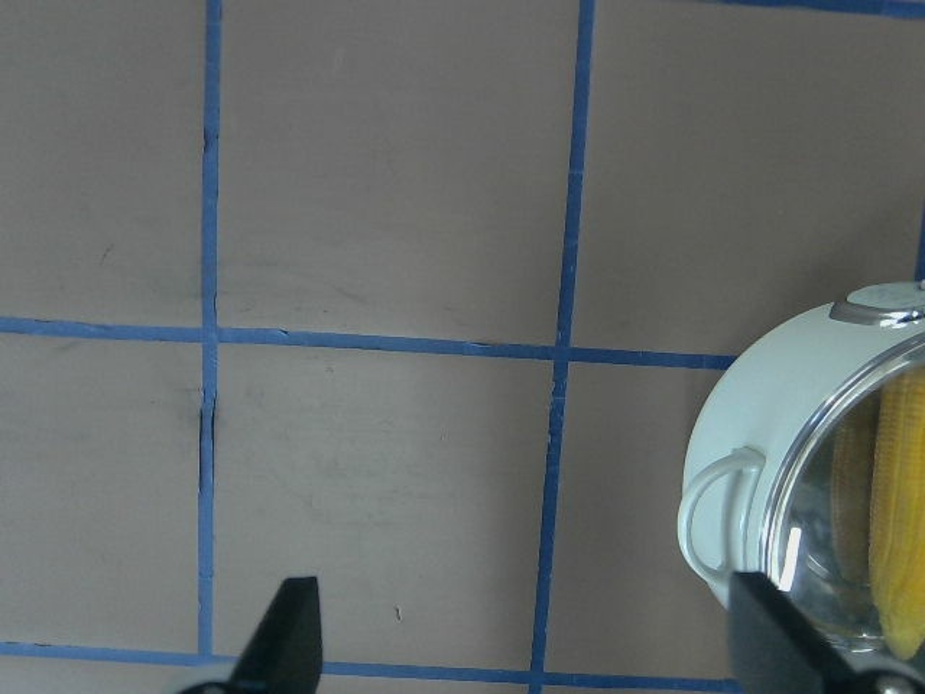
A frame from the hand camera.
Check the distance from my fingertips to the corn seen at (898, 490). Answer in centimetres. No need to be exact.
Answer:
about 34 centimetres
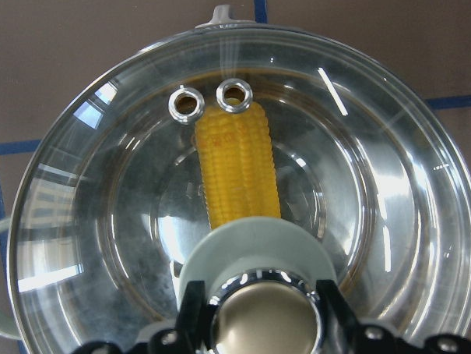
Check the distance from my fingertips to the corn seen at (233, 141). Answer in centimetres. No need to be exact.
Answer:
about 9 centimetres
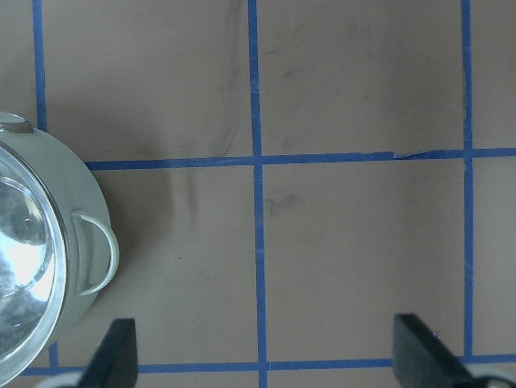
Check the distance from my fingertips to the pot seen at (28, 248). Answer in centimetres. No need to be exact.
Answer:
about 34 centimetres
